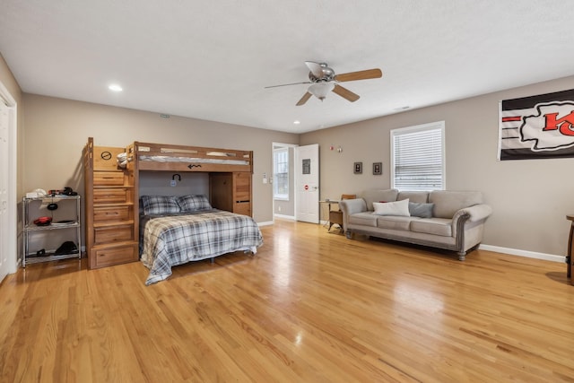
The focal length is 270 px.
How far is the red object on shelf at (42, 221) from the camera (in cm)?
378.9
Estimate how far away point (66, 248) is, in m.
4.053
